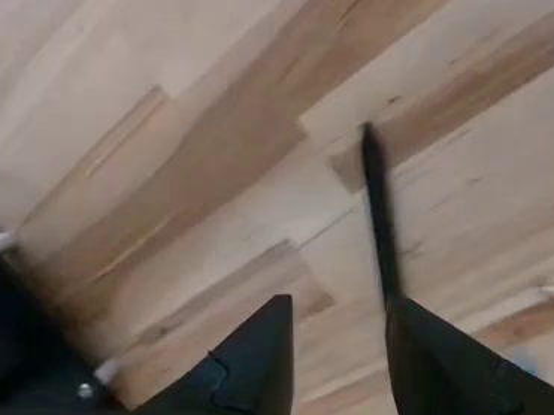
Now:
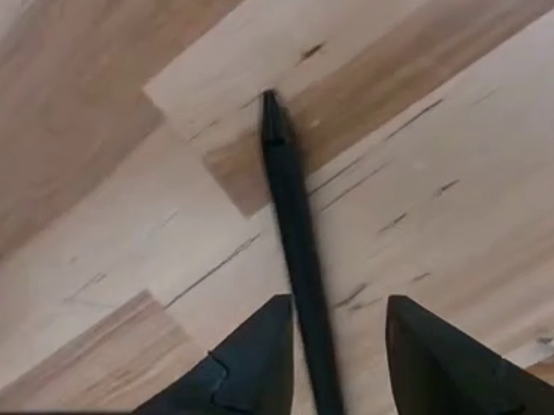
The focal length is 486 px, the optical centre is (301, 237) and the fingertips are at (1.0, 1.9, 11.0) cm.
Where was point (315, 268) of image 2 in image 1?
[390, 230]
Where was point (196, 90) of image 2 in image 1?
[327, 120]
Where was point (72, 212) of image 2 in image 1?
[249, 189]
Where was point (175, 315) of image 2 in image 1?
[303, 254]
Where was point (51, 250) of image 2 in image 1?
[235, 210]
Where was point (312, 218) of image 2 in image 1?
[390, 197]
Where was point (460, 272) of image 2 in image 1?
[484, 236]
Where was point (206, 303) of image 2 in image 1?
[323, 248]
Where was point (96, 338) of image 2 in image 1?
[256, 265]
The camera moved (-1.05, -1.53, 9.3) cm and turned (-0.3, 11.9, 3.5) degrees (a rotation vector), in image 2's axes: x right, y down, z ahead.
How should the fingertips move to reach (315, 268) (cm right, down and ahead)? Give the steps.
Match in image 1: (390, 230)
Lens distortion: small
Corrected for the turn = (390, 230) rotated by (0.3, -11.9, -3.5) degrees = (287, 225)
Parallax in y = 225 - 268 = -43 px
Pixels from centre = 225 - 237 = -12 px
Depth = (focal length · move down - pixels from centre · move ahead) / parallax = (486 · (-1.53) - (-12) · 9.3) / (-43) = (-743.58 - (-111.6)) / (-43) = -631.98 / (-43) = 14.7 cm
Right of the camera = (x - centre x) · depth / focal length = (315 - 301) · 14.7 / 486 = 0.4 cm
Down from the camera = (y - centre y) · depth / focal length = (268 - 237) · 14.7 / 486 = 0.9 cm
From the fingertips = (right, down, depth) - fingertips = (0.4, 0.9, 14.7) - (1.0, 1.9, 11.0) = (-0.6, -1.0, 3.7) cm
Is that point where the fingertips would close? no
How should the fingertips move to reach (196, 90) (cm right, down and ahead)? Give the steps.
Match in image 1: (327, 120)
Lens distortion: small
Corrected for the turn = (327, 120) rotated by (0.3, -11.9, -3.5) degrees = (218, 118)
Parallax in y = 118 - 90 = 28 px
Pixels from centre = 118 - 237 = -119 px
Depth = (focal length · move down - pixels from centre · move ahead) / parallax = (486 · (-1.53) - (-119) · 9.3) / 28 = (-743.58 - (-1106.7)) / 28 = 363.12 / 28 = 13.0 cm
Right of the camera = (x - centre x) · depth / focal length = (196 - 301) · 13.0 / 486 = -2.8 cm
Down from the camera = (y - centre y) · depth / focal length = (90 - 237) · 13.0 / 486 = -3.9 cm
From the fingertips = (right, down, depth) - fingertips = (-2.8, -3.9, 13.0) - (1.0, 1.9, 11.0) = (-3.8, -5.8, 2.0) cm
Is that point where the fingertips would close? no
